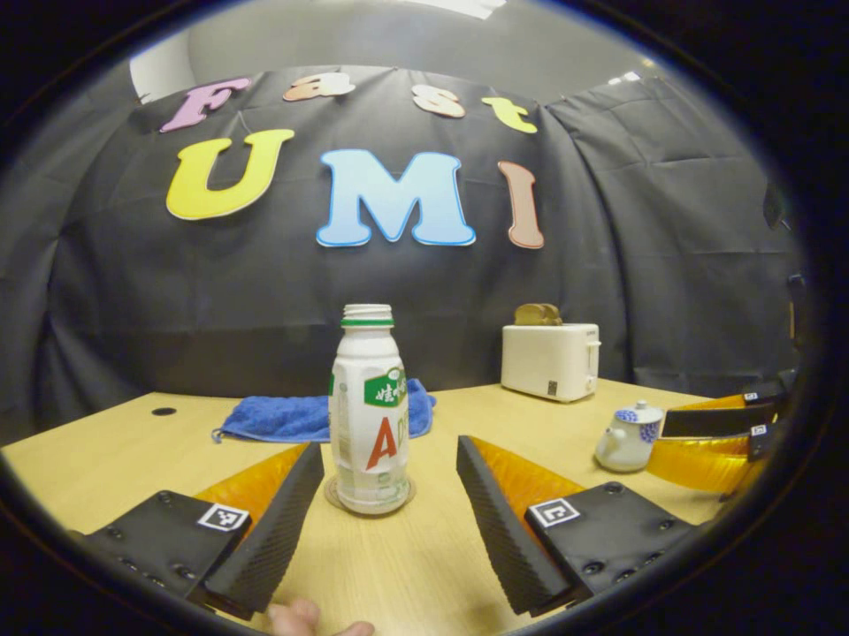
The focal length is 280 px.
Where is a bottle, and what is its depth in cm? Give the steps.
Pixel: (368, 405)
Endpoints: (328, 409), (408, 408)
Size in pixels = sqrt((408 - 328)**2 + (409 - 408)**2) = 80 px
Real size ~ 5.8 cm
Distance = focal length * real size / size in pixels = 280 * 5.8 / 80 = 20.3 cm
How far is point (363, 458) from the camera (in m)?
0.19
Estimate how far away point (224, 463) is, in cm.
27.0
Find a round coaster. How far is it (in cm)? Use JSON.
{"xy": [329, 488], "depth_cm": 23.8}
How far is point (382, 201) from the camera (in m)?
0.61
